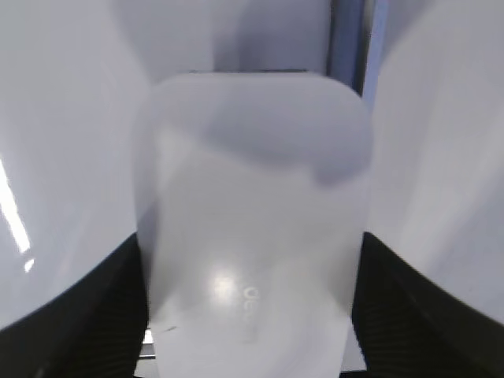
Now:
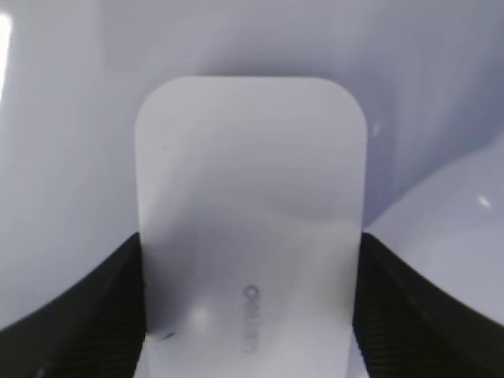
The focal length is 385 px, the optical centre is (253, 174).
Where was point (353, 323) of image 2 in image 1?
on the gripper
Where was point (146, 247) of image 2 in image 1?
on the gripper
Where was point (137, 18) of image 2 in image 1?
out of view
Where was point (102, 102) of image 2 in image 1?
out of view
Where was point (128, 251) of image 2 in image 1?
on the gripper
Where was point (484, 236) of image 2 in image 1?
out of view
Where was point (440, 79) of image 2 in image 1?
out of view
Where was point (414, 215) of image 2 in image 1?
out of view
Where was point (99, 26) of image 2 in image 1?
out of view
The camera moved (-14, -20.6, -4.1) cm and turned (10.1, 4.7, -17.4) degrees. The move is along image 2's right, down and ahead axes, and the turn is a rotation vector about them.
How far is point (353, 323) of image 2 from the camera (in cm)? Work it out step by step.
Same point in image 1: it moves with the camera, so can't triangulate
Estimated depth ≈ 11.2 cm
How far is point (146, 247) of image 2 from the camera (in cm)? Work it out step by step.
Same point in image 1: it moves with the camera, so can't triangulate
Estimated depth ≈ 10.6 cm
